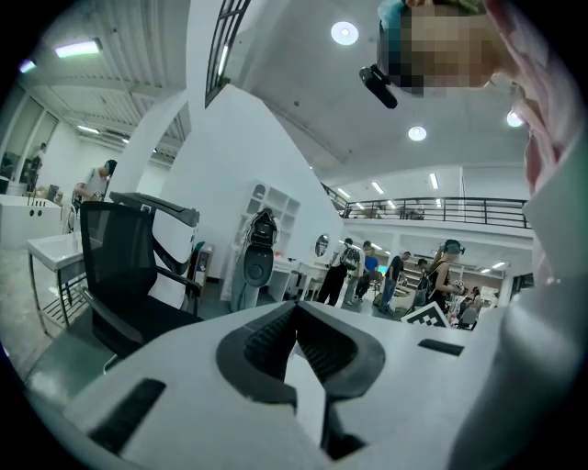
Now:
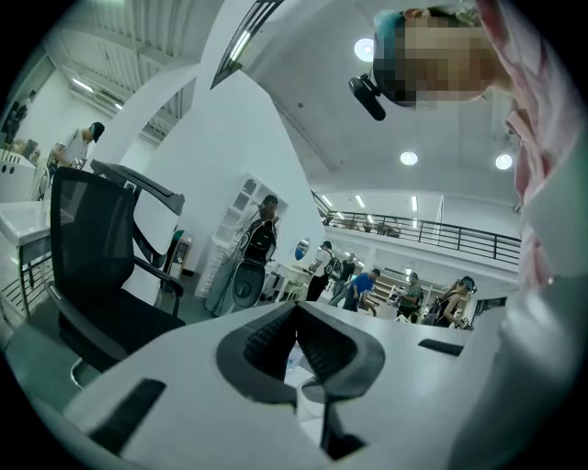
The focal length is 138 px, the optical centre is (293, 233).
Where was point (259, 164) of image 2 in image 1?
[265, 169]
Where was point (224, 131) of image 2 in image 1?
[226, 145]
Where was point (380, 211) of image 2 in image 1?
[400, 194]
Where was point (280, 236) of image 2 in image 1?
[295, 234]
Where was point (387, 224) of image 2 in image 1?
[408, 207]
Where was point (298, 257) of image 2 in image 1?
[319, 254]
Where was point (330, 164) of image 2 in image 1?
[339, 156]
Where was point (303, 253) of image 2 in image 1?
[324, 249]
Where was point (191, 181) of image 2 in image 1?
[205, 196]
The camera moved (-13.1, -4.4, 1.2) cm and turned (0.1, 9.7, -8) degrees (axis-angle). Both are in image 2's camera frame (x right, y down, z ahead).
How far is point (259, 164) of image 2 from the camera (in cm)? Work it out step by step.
Same point in image 1: (265, 169)
Lens distortion: small
With the camera's turn undone = (265, 169) rotated by (-0.1, -9.7, 8) degrees = (250, 161)
Disparity in x = 250 − 259 = -9 px, too small to triangulate
Depth by eye ≈ 224.3 cm
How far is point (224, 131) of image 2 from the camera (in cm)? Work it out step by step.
Same point in image 1: (226, 145)
Lens distortion: too large to triangulate
Depth by eye ≈ 174.6 cm
